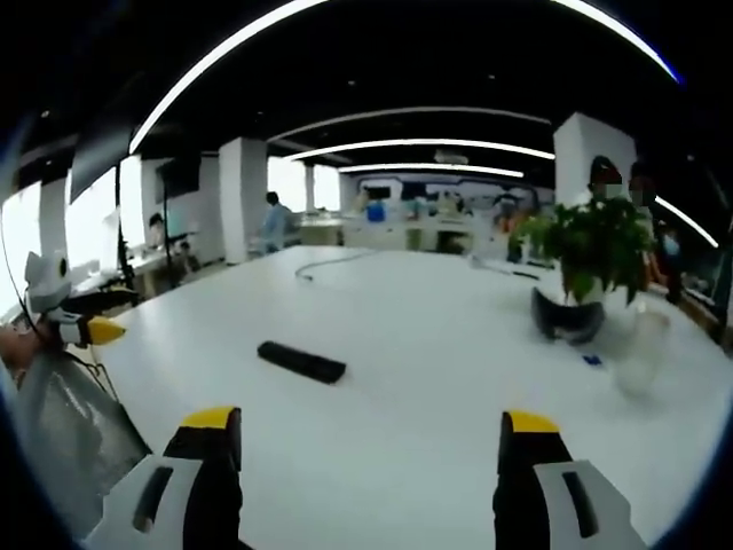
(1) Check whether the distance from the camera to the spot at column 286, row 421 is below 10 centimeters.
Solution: No
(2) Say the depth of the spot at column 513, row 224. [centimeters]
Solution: About 238.1 centimeters
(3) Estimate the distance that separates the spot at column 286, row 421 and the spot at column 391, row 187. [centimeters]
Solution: About 539.7 centimeters
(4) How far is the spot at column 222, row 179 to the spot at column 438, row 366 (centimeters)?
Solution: About 437.8 centimeters
